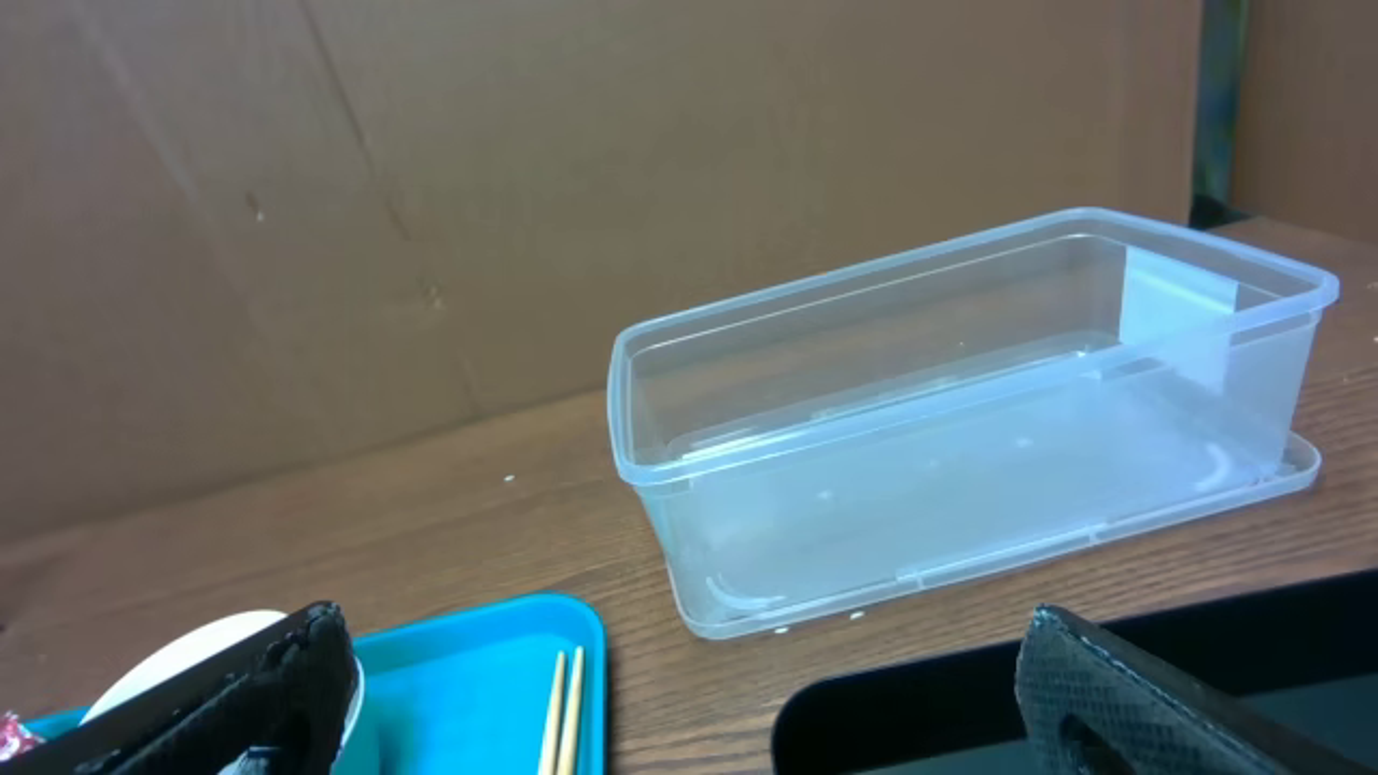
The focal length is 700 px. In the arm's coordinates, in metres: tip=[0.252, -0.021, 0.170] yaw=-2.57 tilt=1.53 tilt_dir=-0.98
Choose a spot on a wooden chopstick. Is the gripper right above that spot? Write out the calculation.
Wooden chopstick: pixel (556, 685)
Spot straight below the gripper: below the picture
Offset right in the picture ≈ -0.110 m
Offset up in the picture ≈ 0.162 m
Picture right, in the arm's axes = (cos(yaw), sin(yaw)) = (cos(-2.57), sin(-2.57)) = (-0.841, -0.541)
Picture up, in the arm's axes = (-sin(yaw), cos(yaw)) = (0.541, -0.841)
Move = offset right × picture right + offset up × picture up = -0.110 × (-0.841, -0.541) + 0.162 × (0.541, -0.841) = (0.180, -0.077) m
Target = tip + move = (0.252, -0.021) + (0.180, -0.077) = (0.432, -0.098) m
Length of the move = √(0.180² + (-0.077)²) = 0.196 m
Lined up (within 0.02 m)? 0.196 ≥ 0.02, so no
